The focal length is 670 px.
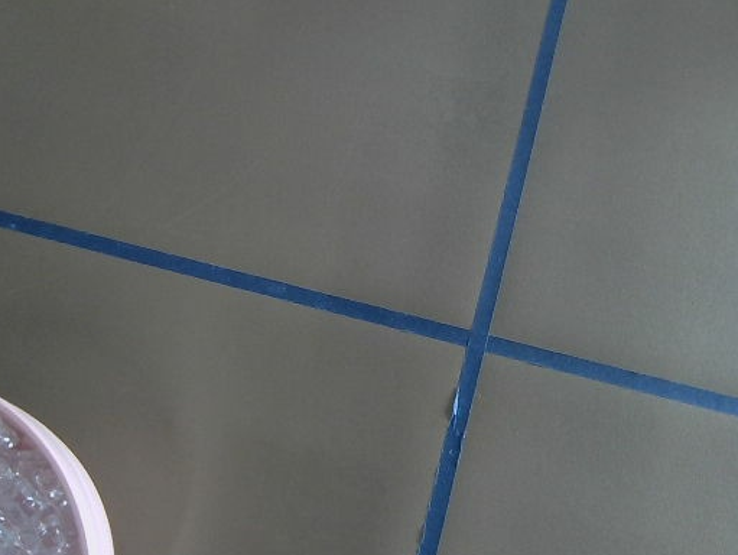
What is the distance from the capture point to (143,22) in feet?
1.454

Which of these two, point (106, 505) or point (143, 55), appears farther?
point (143, 55)

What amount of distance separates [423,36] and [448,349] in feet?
0.666

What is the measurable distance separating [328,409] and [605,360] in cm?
16.1

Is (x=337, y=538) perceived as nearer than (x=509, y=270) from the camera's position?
Yes

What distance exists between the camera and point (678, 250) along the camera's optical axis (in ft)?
1.286

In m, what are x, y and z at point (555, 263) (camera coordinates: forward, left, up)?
(0.393, -0.110, 0.008)

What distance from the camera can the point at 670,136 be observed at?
410 mm

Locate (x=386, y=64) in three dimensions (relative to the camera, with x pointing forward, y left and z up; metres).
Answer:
(0.429, -0.011, 0.136)

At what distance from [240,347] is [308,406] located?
53 mm

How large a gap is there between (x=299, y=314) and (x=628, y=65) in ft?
0.853

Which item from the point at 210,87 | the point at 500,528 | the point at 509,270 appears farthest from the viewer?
the point at 210,87

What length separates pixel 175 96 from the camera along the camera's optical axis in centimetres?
42.9

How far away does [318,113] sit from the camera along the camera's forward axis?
423 millimetres

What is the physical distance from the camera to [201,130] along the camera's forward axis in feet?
1.387

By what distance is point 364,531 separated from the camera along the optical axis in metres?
0.362

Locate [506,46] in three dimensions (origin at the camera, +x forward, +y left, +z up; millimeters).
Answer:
(429, -88, 148)

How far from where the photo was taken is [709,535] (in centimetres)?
35.4

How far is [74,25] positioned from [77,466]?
0.291 meters

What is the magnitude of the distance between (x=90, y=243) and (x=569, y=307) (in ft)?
0.946

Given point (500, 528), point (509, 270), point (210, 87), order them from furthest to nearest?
point (210, 87)
point (509, 270)
point (500, 528)

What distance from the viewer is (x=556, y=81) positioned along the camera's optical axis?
16.59 inches

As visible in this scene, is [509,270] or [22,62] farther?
[22,62]
